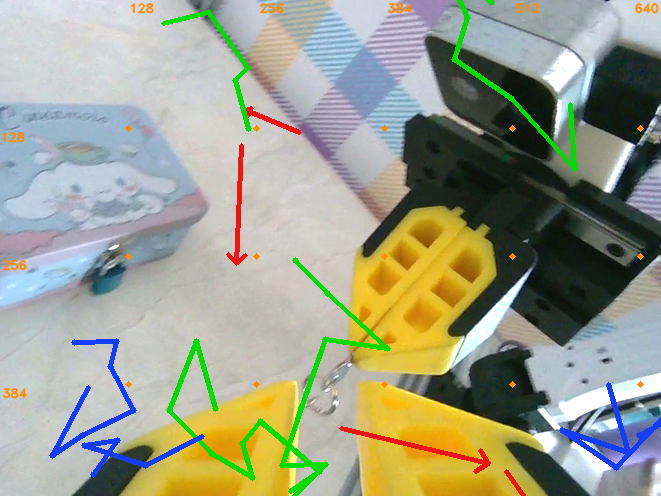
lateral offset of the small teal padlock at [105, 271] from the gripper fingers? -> left by 17.3 cm
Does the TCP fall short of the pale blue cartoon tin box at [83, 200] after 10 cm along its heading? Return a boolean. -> true
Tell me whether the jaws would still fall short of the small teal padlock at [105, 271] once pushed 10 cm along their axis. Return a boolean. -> true
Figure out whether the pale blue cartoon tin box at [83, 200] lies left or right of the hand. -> left
